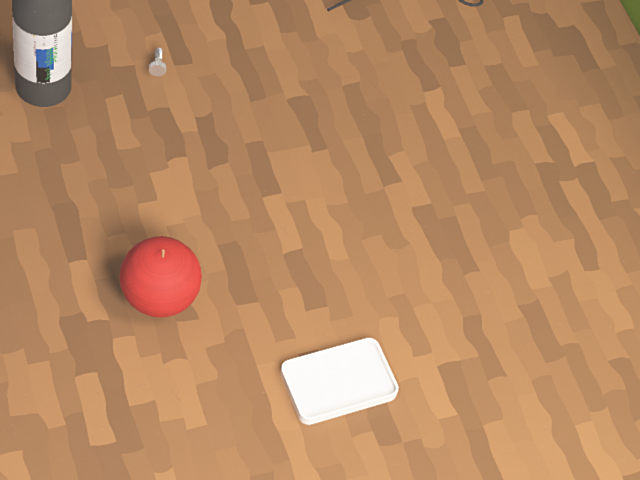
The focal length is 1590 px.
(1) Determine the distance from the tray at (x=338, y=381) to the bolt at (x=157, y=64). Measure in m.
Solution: 0.42
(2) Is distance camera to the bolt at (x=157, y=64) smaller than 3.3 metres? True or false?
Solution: true
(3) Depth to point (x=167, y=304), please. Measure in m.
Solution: 1.53
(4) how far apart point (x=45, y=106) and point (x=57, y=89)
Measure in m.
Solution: 0.03
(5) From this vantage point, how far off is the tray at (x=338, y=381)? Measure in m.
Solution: 1.56
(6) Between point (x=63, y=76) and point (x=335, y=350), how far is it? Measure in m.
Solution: 0.41
